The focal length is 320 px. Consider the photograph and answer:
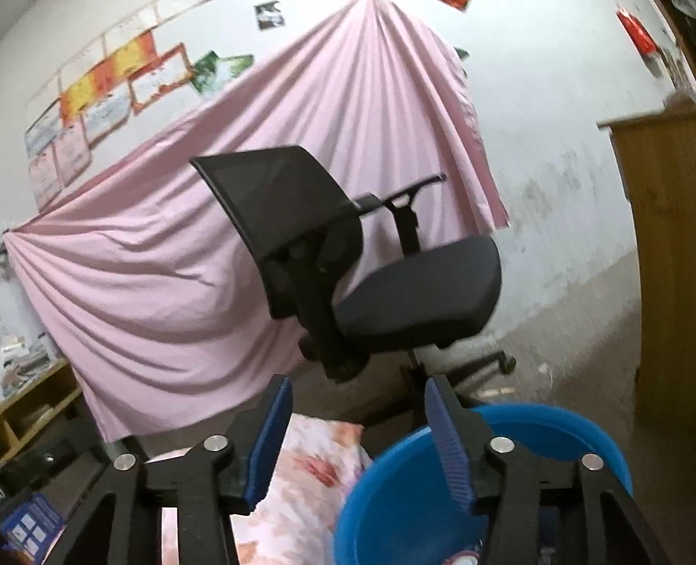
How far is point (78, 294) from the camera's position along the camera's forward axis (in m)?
0.912

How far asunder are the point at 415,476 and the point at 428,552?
0.492ft

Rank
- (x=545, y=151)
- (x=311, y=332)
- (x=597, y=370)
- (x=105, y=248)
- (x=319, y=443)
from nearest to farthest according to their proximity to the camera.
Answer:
(x=319, y=443) < (x=311, y=332) < (x=597, y=370) < (x=105, y=248) < (x=545, y=151)

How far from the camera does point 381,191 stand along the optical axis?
1.039 meters

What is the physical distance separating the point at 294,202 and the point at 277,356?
0.541 meters

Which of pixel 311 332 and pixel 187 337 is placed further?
pixel 187 337

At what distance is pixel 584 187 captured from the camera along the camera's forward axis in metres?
1.150

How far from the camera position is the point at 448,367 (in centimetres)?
106.5

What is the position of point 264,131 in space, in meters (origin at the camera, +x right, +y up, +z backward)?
(-0.277, 0.503, -0.962)

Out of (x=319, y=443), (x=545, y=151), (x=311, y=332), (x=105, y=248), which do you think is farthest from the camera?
(x=545, y=151)

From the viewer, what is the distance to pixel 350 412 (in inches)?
45.10

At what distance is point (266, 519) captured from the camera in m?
0.212

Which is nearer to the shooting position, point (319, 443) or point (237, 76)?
point (319, 443)

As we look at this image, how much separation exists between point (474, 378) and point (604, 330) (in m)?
0.554

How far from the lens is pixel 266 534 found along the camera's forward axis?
19.6 cm

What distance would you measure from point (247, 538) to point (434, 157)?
3.683 feet

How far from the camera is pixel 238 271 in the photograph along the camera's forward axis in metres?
1.000

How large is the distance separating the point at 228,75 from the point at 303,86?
0.290 metres

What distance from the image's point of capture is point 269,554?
176mm

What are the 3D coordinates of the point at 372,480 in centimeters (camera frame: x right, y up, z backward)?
(2.5, -20.6, -28.9)

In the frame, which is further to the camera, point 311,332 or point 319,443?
point 311,332

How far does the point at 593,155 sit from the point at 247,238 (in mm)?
1566

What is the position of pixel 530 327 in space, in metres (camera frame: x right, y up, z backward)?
(0.753, -0.179, -1.165)
